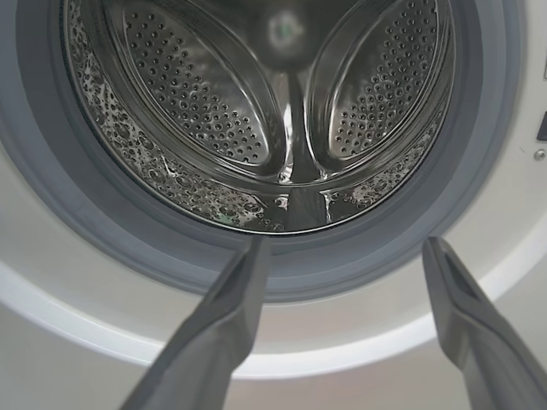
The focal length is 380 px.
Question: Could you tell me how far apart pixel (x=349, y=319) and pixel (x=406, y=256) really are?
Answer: 79 millimeters

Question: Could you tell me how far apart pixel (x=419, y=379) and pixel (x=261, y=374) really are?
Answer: 156 millimeters

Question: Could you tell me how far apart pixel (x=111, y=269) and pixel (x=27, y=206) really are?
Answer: 70 millimeters

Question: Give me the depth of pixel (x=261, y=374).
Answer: 345 millimeters

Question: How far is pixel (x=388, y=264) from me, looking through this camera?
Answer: 300 millimeters

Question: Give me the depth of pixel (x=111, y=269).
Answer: 321 millimeters

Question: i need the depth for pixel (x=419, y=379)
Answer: 359 millimeters

